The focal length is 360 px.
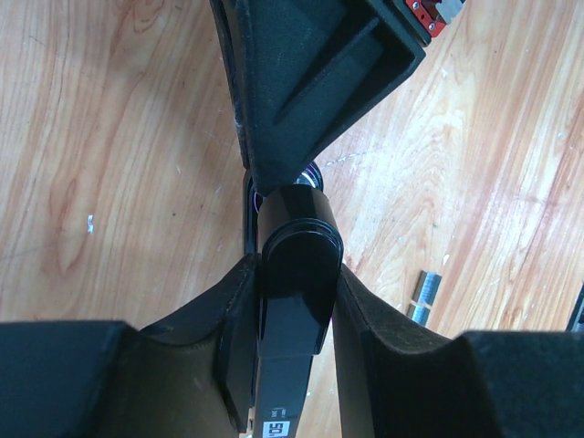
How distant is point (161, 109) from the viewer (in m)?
0.18

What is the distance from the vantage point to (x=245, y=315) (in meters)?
0.10

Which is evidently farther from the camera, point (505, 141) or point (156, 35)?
point (505, 141)

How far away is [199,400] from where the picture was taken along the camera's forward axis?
62 mm

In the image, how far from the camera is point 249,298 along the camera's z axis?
111 millimetres

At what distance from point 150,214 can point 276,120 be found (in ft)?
0.32

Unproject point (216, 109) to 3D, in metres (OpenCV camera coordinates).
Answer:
(-0.043, -0.060, 0.190)

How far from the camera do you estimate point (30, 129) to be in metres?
0.17

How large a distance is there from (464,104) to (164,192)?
19.6 centimetres

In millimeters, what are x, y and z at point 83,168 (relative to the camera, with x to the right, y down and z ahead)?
(-107, -27, 176)

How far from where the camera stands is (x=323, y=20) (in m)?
0.11

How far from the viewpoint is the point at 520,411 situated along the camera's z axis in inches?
1.16

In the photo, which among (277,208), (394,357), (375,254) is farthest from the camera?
(375,254)

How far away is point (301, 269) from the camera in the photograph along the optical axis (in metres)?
0.12

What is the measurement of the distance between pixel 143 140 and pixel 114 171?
0.069 ft

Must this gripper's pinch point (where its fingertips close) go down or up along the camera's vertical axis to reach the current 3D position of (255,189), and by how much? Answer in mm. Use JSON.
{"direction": "up", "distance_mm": 32}

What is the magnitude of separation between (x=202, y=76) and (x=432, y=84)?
0.14 metres

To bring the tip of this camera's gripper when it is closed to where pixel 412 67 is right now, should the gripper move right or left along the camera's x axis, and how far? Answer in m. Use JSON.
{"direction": "right", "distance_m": 0.039}

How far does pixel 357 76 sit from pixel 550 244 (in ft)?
0.77

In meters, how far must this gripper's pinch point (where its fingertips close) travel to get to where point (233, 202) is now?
0.07

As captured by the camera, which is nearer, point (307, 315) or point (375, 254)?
point (307, 315)

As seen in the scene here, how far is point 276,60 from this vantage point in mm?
114

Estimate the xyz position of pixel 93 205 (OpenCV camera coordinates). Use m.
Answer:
(-0.103, -0.008, 0.179)

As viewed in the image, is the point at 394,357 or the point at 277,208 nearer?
the point at 394,357

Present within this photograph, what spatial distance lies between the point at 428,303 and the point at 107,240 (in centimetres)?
20.3

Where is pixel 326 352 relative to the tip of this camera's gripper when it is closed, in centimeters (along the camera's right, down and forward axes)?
(1.9, 6.5, 7.9)

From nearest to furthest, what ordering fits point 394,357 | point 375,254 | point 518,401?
point 518,401 → point 394,357 → point 375,254
